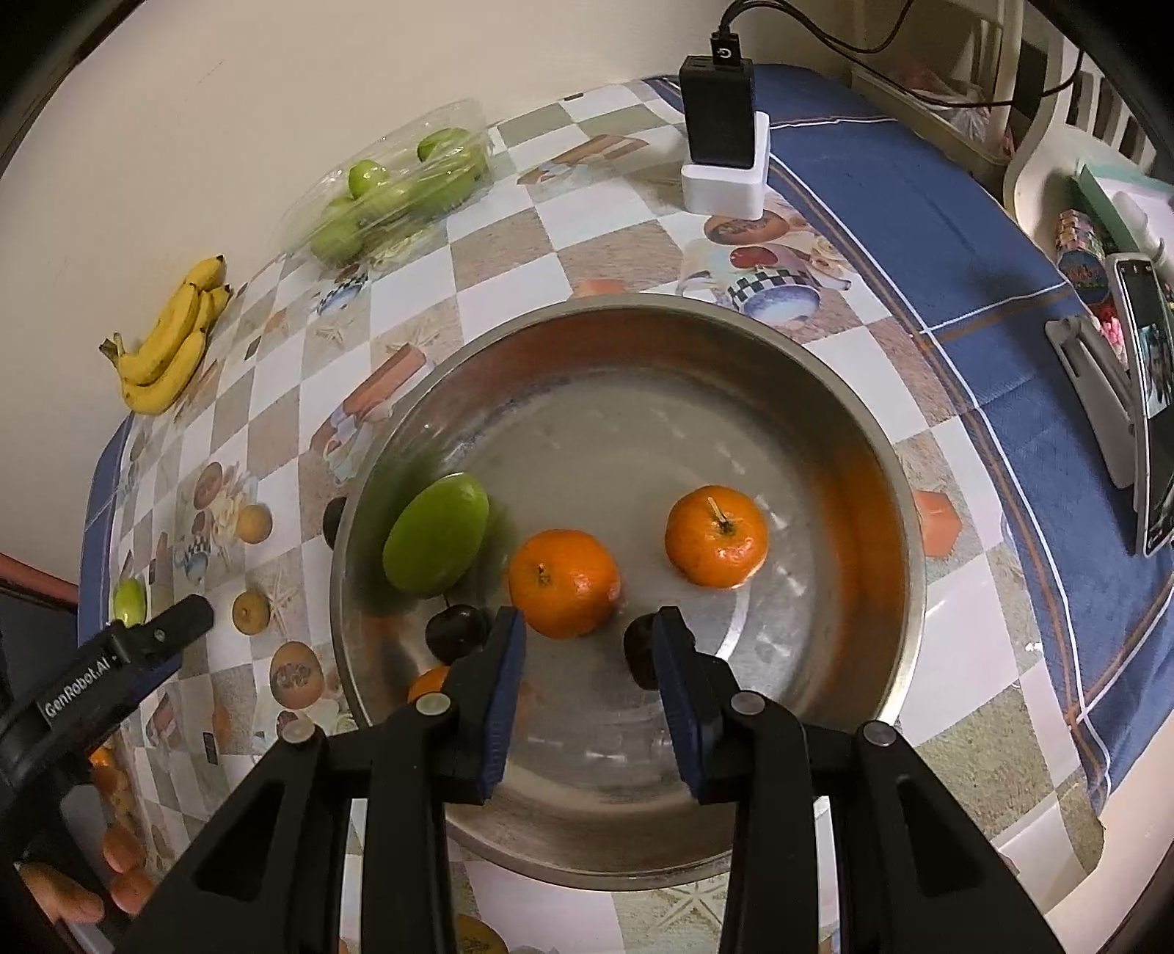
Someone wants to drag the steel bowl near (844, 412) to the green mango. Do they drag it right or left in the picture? Left.
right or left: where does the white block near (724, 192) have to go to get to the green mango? Left.
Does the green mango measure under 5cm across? Yes.
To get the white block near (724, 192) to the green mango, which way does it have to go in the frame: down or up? Down.
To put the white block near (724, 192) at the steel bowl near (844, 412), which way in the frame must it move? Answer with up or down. Down.
